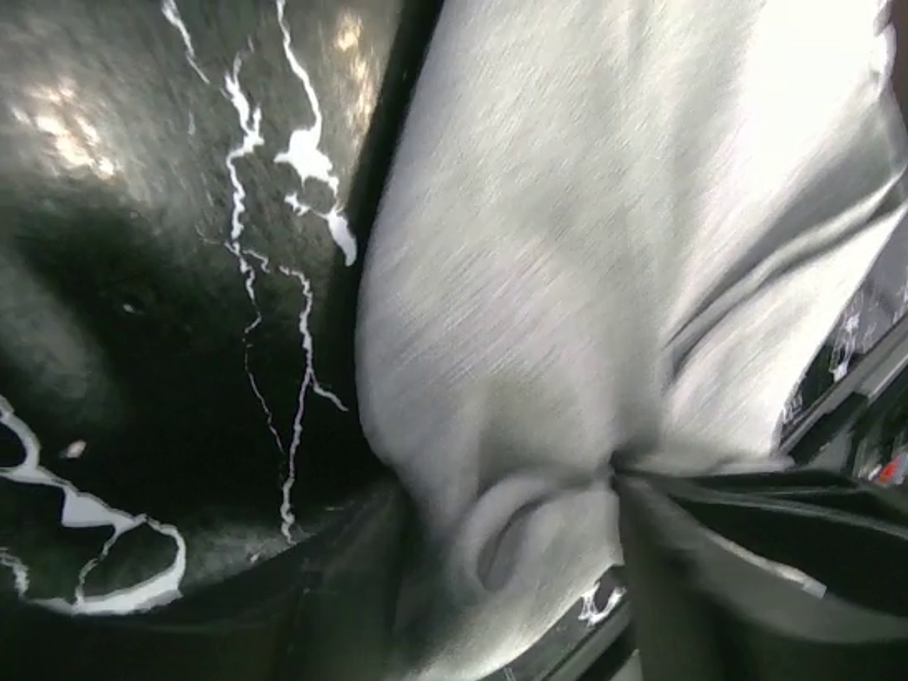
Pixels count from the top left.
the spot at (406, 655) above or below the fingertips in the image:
below
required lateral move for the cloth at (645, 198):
right
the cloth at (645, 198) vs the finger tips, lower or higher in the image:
higher
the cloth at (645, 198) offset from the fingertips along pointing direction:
7.8 cm
